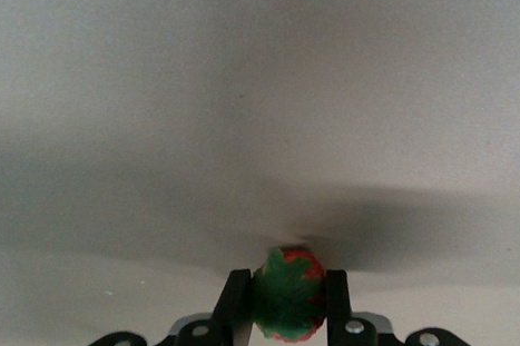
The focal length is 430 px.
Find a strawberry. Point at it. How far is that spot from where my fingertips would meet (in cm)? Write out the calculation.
Where the fingertips would meet: pixel (288, 293), depth ≈ 16.4 cm
Strawberry: pixel (290, 309), depth ≈ 14.5 cm
Ahead = object depth − fingertip depth = 14.5 − 16.4 = -1.9 cm
Right of the fingertips ≈ 0.2 cm
Down from the fingertips ≈ -0.1 cm
Straight-line distance = √(ahead² + right² + down²) = √((-1.9)² + 0.2² + (-0.1)²) = 1.9 cm
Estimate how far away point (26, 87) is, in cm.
13.9
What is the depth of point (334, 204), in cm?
15.0
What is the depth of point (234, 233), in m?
0.162
